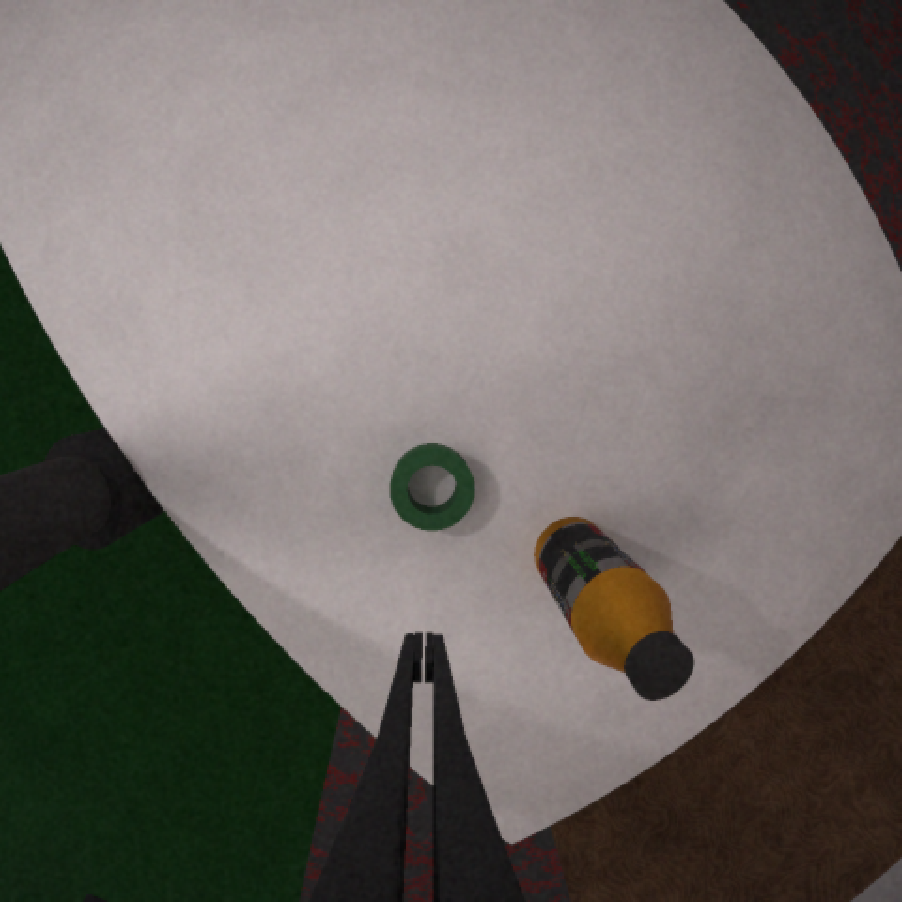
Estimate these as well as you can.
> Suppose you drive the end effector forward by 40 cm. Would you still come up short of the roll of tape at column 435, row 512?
Nope.
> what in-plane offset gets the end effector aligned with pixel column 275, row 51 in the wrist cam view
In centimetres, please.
11.5 cm to the left, 33.7 cm up.
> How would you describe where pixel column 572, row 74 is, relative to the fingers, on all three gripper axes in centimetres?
10.8 cm to the right, 31.5 cm up, 19.2 cm forward.
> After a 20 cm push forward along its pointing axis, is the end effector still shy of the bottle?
Nope.
